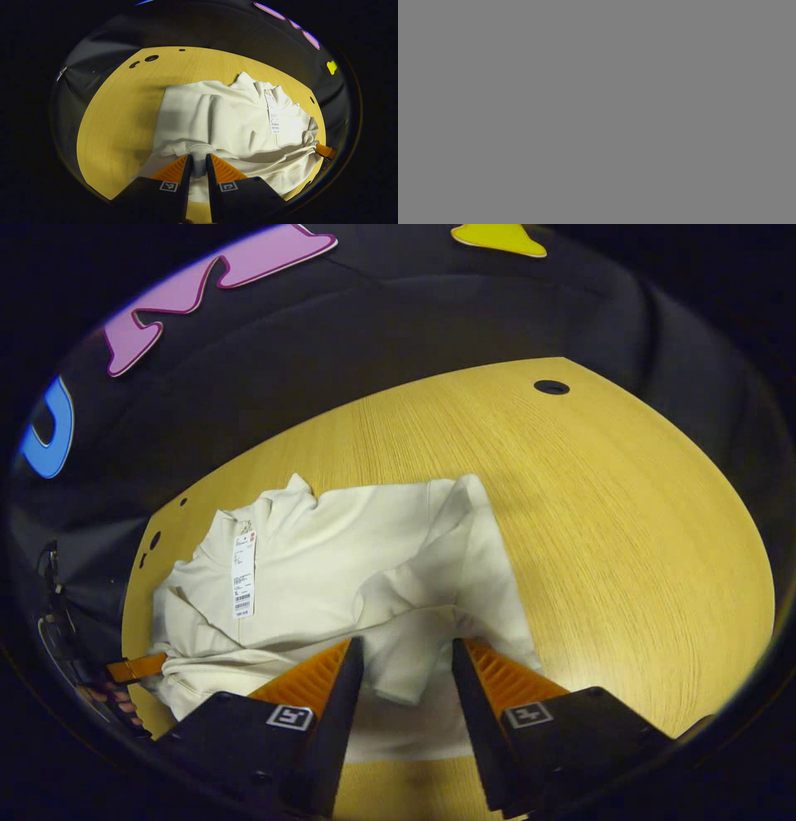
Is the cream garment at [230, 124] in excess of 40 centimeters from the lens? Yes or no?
No

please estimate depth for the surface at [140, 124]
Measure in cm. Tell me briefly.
Estimated at 17.0 centimeters.

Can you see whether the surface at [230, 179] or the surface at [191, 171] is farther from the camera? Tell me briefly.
The surface at [191, 171], by depth.

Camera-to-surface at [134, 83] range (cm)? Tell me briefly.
That's 22.2 centimeters.

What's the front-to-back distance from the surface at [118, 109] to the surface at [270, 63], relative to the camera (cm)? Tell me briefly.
About 13.2 centimeters further away.

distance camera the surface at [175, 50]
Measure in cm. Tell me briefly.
Looks like 32.1 centimeters.

